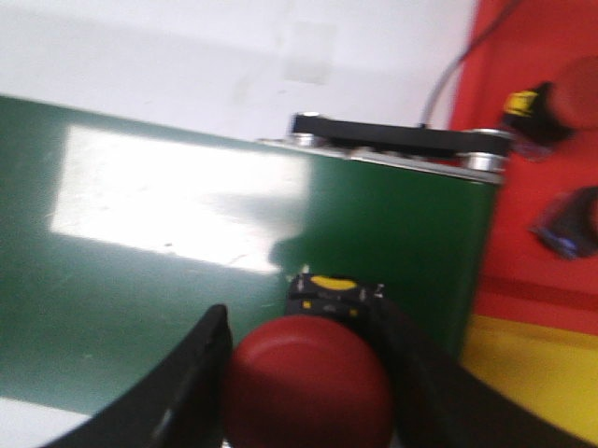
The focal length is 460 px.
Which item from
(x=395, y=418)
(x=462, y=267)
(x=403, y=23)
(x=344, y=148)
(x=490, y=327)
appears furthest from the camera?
(x=403, y=23)

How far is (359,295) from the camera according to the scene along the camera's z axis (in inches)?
4.33

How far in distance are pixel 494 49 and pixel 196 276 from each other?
0.24 metres

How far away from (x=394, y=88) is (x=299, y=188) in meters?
0.12

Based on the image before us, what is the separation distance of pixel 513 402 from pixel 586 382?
27.6 cm

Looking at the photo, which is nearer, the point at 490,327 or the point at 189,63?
the point at 490,327

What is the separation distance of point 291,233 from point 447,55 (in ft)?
0.57

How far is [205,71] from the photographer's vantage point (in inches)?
12.38

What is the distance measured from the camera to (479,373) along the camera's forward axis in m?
0.29

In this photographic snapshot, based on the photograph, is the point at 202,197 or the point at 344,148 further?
the point at 344,148

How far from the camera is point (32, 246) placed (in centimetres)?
23.5

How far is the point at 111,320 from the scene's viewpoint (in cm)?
23.2

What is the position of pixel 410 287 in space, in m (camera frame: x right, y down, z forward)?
(0.057, 0.037, 0.230)

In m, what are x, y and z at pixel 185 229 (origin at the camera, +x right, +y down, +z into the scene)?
(-0.056, 0.008, 0.234)

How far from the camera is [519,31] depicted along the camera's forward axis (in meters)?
0.31

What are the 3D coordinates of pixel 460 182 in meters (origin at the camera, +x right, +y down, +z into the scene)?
(0.083, -0.015, 0.233)

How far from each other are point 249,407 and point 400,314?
0.129 ft

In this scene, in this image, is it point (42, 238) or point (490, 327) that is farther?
point (490, 327)

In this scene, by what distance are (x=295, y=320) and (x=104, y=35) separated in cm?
29.8

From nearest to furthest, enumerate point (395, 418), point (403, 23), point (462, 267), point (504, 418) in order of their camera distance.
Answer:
point (504, 418) → point (395, 418) → point (462, 267) → point (403, 23)

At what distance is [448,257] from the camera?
23.0 cm

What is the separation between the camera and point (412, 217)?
232mm

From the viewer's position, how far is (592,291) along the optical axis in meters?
0.29
